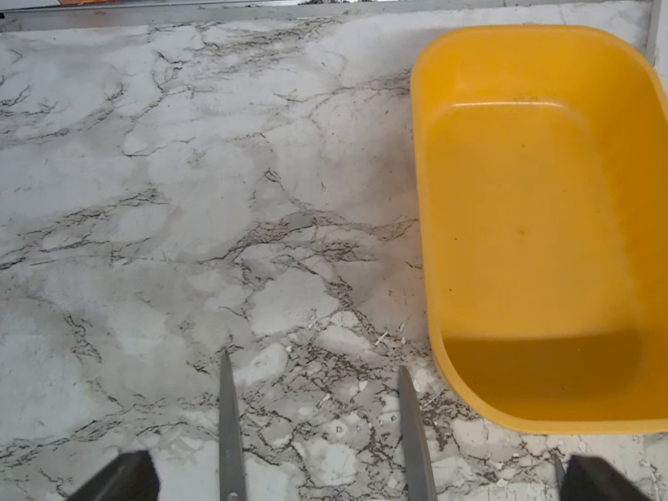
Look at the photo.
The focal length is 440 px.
**Question:** How far should the end effector advance along its axis to be level with the storage box @ (538, 209)? Tell me briefly.
**Answer:** 22.9 cm forward.

**Question:** Is the storage box @ (538, 209) left or right of the gripper, and by how much? Tell me briefly.
**Answer:** Approximately 13.2 cm to the right.

